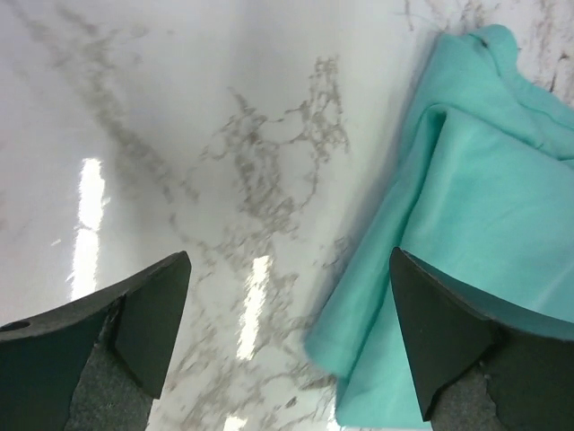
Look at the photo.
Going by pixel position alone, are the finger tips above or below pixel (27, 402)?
Above

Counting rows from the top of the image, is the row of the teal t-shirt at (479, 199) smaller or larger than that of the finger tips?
Smaller

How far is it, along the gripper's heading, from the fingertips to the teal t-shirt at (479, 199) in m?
0.046 m

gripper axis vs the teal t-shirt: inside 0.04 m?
Nope

